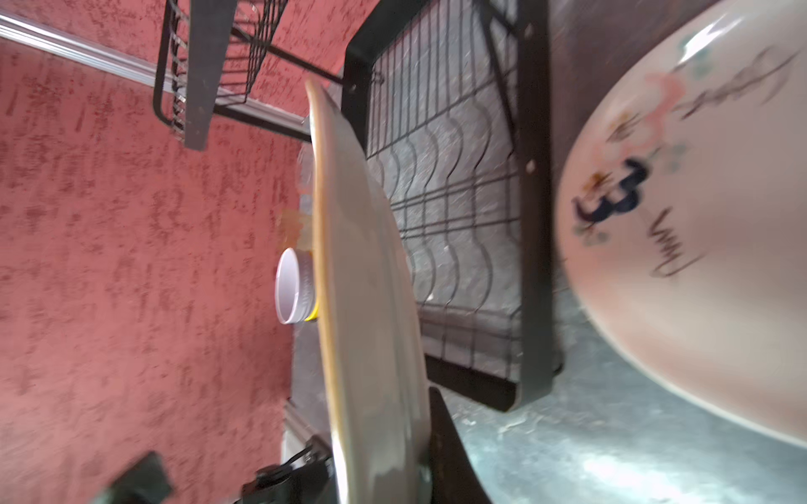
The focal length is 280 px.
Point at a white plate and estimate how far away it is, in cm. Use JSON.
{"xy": [685, 256], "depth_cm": 15.9}
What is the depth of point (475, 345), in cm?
28.2
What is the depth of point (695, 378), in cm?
14.5
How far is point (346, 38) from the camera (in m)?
0.593
